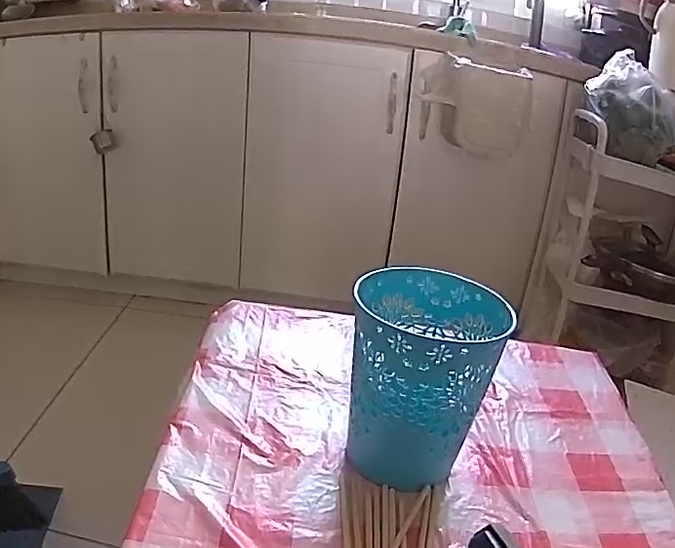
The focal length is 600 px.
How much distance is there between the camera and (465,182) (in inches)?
55.43

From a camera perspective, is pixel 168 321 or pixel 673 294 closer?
pixel 673 294

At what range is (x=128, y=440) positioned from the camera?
3.595 ft

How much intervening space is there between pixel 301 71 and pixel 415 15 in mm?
668

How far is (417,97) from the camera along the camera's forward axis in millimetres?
1334

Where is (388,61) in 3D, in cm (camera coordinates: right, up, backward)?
(13.0, 48.4, -131.6)

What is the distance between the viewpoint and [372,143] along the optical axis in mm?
1391

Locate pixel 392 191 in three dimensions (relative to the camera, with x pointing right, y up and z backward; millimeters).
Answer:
(135, 198, -1432)

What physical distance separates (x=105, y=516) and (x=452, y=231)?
1010 millimetres

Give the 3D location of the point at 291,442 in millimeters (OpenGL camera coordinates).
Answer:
(-40, -153, -532)

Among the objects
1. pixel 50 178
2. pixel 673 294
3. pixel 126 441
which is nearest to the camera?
pixel 126 441

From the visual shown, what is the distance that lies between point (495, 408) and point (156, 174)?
110.5 cm

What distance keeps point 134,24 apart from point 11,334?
840mm

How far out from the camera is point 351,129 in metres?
1.381

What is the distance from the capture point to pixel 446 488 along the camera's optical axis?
506 mm

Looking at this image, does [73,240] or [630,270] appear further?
[73,240]

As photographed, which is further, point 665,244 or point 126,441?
point 665,244

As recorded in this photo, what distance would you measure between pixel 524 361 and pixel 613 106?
68.3 centimetres

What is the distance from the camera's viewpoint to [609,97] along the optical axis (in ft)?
3.668

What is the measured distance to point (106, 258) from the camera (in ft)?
5.123

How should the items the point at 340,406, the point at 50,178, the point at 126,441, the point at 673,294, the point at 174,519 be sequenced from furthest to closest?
the point at 50,178 → the point at 673,294 → the point at 126,441 → the point at 340,406 → the point at 174,519

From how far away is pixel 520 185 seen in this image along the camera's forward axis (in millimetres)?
1400

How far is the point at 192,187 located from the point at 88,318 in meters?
0.445
